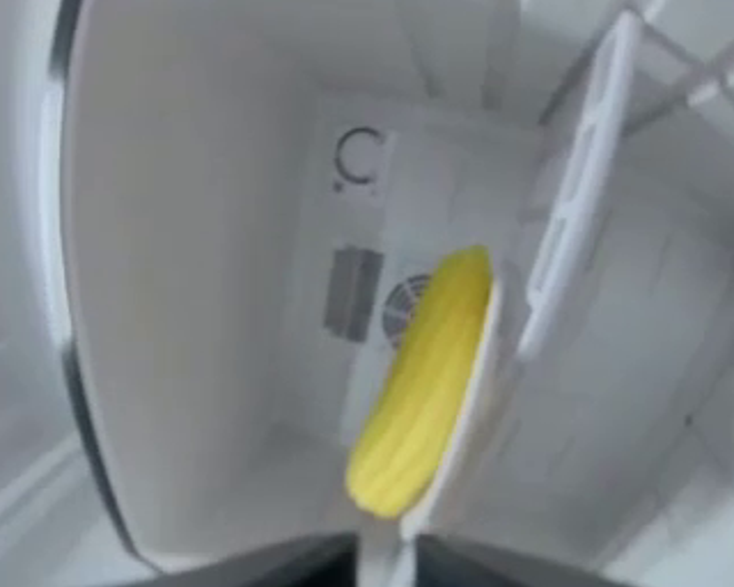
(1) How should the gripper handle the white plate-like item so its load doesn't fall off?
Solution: Hold it firmly by the edge and keep it level while moving it slowly.
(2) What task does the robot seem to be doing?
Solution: Moving corn into or out of a fridge
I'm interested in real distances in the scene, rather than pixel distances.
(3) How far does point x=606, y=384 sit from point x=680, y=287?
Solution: 10.6cm.
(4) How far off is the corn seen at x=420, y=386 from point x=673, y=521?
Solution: 25.8cm.
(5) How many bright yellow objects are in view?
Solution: One
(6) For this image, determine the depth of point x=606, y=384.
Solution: 26.6cm.
